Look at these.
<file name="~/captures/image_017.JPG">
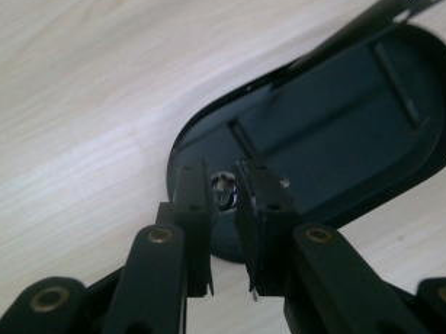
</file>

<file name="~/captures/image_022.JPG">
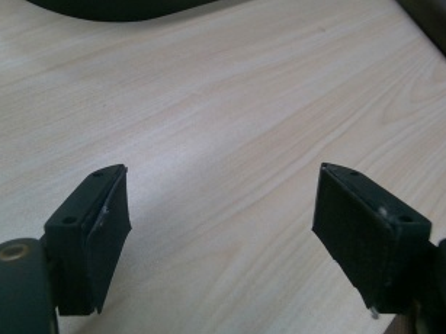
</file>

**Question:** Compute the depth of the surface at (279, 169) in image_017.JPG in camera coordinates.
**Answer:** 312 millimetres

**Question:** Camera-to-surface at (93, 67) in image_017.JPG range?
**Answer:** 288 millimetres

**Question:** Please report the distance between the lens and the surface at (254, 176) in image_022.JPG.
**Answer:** 163 millimetres

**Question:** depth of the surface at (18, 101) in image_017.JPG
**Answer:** 277 millimetres

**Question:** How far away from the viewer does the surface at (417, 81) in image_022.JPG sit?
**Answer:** 253 millimetres

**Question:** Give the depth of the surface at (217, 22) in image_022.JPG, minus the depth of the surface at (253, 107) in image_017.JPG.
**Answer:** -105 millimetres

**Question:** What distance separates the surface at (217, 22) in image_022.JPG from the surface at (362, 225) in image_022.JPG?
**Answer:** 168 millimetres

